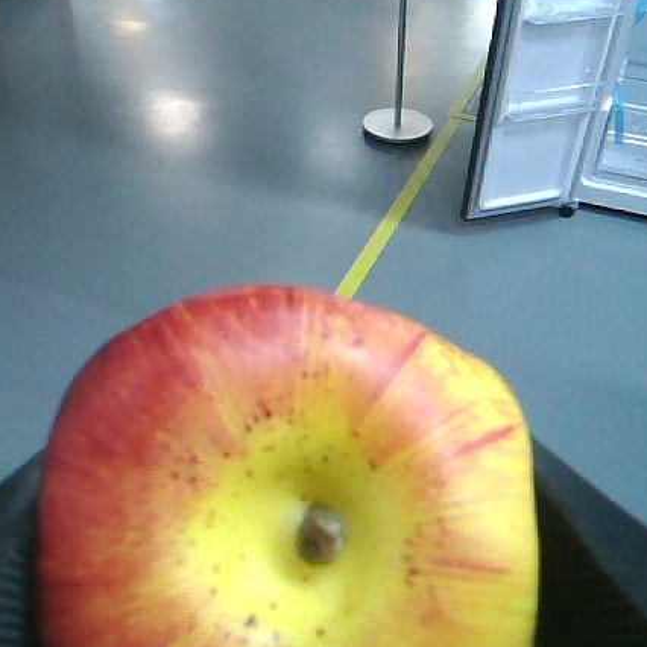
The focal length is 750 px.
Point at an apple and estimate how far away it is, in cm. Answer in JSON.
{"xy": [290, 473], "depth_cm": 9.2}
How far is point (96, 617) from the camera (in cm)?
8.3
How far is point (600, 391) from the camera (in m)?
1.813
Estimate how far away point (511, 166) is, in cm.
225.3
